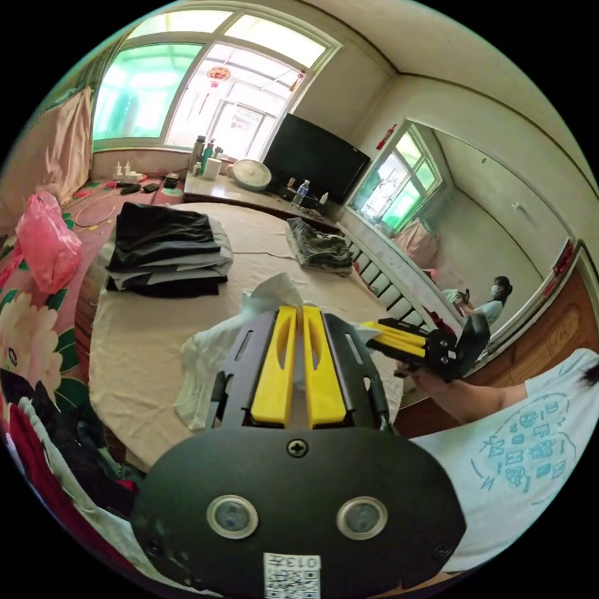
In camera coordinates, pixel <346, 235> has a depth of 1.87 meters.
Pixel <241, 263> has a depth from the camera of 0.77 meters.
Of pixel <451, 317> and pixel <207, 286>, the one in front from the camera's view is pixel <207, 286>.
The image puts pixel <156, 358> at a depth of 0.35 meters.
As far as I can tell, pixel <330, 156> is 1.59 meters from the camera.
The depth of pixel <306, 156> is 1.56 meters.
